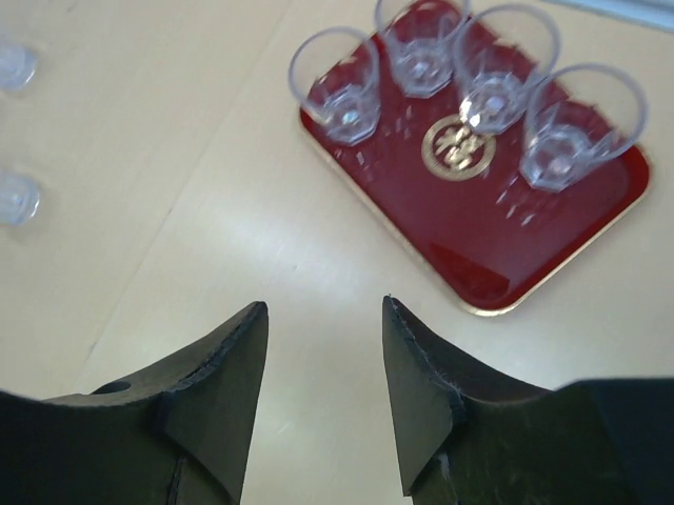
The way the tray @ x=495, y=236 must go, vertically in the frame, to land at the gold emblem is up.
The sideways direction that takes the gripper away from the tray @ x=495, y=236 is left.
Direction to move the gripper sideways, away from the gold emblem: left.
